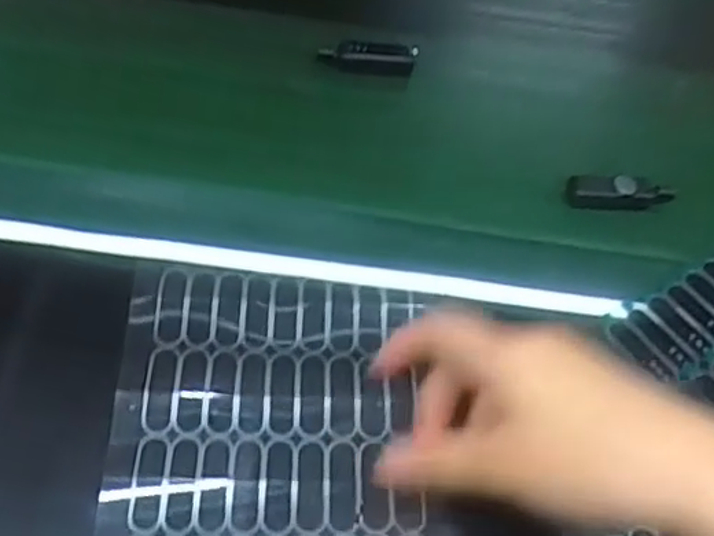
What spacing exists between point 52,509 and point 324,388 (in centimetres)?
12.2

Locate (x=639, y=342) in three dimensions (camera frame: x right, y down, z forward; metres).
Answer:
(0.134, 0.036, 0.383)

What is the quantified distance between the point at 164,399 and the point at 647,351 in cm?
22.4

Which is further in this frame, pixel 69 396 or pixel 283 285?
pixel 283 285

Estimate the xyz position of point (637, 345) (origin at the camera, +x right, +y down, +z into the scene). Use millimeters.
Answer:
(133, 37, 382)

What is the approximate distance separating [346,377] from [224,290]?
0.071 meters

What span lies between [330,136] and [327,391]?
963mm

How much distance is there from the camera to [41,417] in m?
0.328

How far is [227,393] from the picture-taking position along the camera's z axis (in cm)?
34.4

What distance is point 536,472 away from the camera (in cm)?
25.6

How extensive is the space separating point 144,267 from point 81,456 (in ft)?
0.306

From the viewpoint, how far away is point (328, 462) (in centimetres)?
33.2

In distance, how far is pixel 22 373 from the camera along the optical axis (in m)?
0.336

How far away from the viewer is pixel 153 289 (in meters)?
0.367

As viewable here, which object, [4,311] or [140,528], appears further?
[4,311]

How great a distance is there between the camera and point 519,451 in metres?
0.261

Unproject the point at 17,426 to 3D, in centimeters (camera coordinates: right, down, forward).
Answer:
(-14.1, 6.6, 32.5)

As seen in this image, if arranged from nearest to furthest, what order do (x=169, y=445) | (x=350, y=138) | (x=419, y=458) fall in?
(x=419, y=458), (x=169, y=445), (x=350, y=138)

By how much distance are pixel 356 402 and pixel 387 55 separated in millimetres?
225

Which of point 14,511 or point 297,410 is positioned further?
point 297,410

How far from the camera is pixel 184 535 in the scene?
0.311 meters

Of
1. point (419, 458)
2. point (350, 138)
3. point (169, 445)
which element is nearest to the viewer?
point (419, 458)

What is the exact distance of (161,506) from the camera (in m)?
0.316
